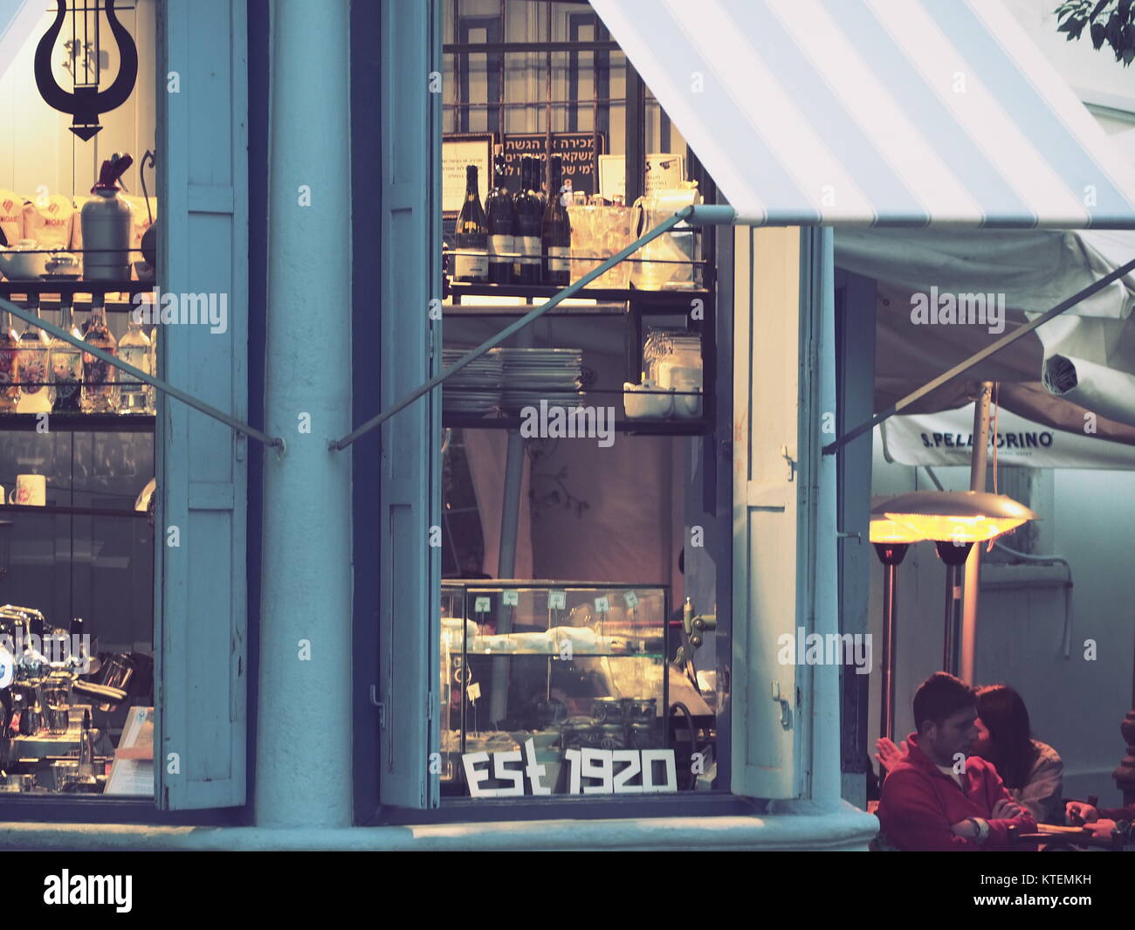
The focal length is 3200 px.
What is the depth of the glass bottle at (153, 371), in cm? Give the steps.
Opposite edges: (153, 326), (152, 414)
Real size ≈ 29.9 cm
Size in the image = √((153 − 152)² + (414 − 326)²) = 88 px
Depth = focal length × real size ÷ size in the image = 3200 × 29.9 ÷ 88 = 1087.3 cm
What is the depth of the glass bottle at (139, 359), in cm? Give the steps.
Opposite edges: (134, 312), (136, 414)
Real size ≈ 35.2 cm
Size in the image = √((136 − 134)² + (414 − 312)²) = 102 px
Depth = focal length × real size ÷ size in the image = 3200 × 35.2 ÷ 102 = 1104.3 cm
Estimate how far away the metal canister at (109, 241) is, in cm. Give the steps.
Opposite edges: (106, 189), (106, 281)
Real size ≈ 31.5 cm
Size in the image = 281 − 189 = 92 px
Depth = focal length × real size ÷ size in the image = 3200 × 31.5 ÷ 92 = 1095.7 cm
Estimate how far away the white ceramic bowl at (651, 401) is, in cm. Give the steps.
Opposite edges: (623, 400), (673, 400)
Real size ≈ 17.6 cm
Size in the image = 673 − 623 = 50 px
Depth = focal length × real size ÷ size in the image = 3200 × 17.6 ÷ 50 = 1126.4 cm
